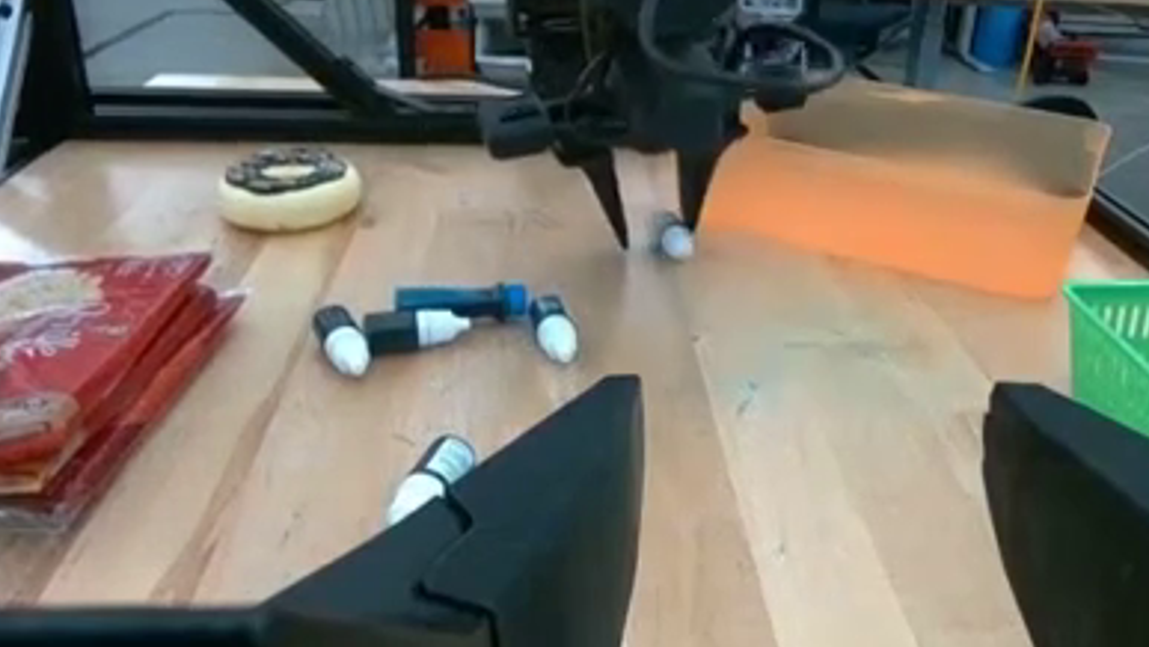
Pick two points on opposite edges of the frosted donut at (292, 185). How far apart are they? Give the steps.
Physical size ≈ 7.9 cm
Edge pixels: (221, 189), (360, 189)
Apparent size = 360 - 221 = 139 px
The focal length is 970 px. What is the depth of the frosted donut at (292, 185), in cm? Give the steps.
Distance from the camera = focal length * physical size / apparent size = 970 * 7.9 / 139 = 55.1 cm
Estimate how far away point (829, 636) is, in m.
0.314
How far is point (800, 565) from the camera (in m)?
0.344
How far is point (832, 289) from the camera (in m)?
0.551
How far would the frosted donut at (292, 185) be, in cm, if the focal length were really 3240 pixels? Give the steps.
Distance from the camera = focal length * physical size / apparent size = 3240 * 7.9 / 139 = 184.1 cm
